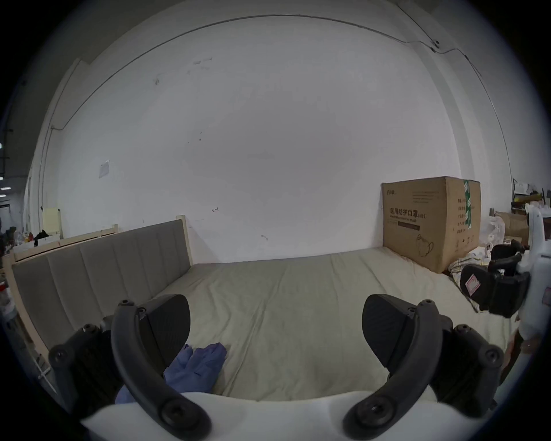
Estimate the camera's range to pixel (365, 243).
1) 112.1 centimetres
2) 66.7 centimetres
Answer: 1) 112.1 centimetres
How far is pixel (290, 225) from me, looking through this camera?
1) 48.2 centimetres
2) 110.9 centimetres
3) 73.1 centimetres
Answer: 2) 110.9 centimetres
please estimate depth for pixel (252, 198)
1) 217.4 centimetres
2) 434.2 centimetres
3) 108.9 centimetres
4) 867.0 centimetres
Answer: 3) 108.9 centimetres
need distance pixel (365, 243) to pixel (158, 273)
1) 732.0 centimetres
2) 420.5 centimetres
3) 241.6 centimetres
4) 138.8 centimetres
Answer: 4) 138.8 centimetres
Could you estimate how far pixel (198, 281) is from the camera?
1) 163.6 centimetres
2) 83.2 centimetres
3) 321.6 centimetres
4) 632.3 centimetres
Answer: 2) 83.2 centimetres
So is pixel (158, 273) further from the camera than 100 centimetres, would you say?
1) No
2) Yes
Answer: 1) No
